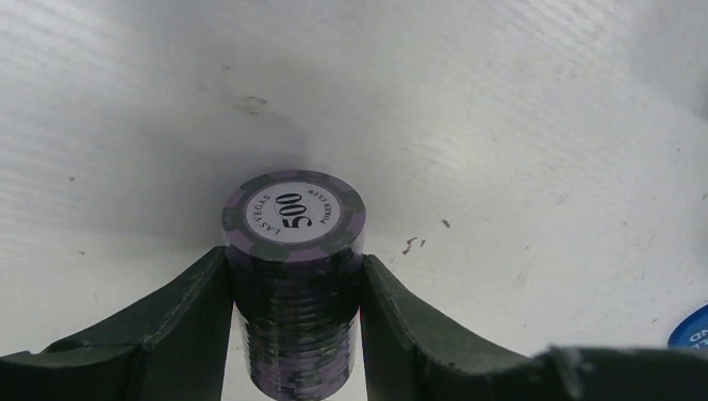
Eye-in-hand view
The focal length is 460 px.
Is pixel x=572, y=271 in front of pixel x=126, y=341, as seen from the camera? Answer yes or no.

no

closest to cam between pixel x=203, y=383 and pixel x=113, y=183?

pixel x=203, y=383

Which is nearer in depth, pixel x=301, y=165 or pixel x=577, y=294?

pixel x=301, y=165

